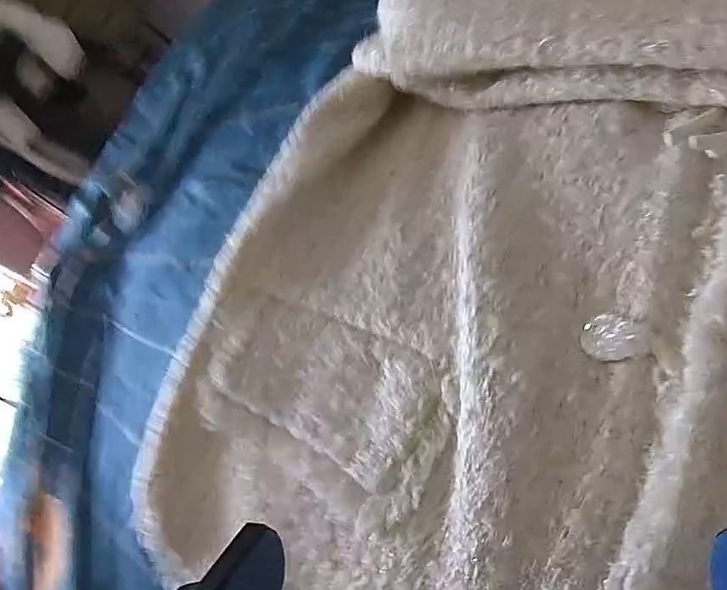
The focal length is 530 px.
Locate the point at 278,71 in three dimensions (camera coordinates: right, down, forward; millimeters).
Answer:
(-74, -174, 385)

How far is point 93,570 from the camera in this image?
0.881ft

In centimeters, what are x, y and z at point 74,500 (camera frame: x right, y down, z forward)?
(-21.5, 13.1, 31.6)

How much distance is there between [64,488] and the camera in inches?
13.05

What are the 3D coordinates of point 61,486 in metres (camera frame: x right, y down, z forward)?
(-0.240, 0.129, 0.336)

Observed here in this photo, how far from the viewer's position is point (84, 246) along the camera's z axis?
500 millimetres

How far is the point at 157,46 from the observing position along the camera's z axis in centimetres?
172.1

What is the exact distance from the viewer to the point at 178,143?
1.451ft

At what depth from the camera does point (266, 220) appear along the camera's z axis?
0.247 metres

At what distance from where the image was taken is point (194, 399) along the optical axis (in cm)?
22.9

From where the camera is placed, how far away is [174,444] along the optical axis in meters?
0.228

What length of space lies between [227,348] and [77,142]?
135.8 cm

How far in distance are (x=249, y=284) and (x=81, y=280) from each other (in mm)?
320

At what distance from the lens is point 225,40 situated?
0.487 meters
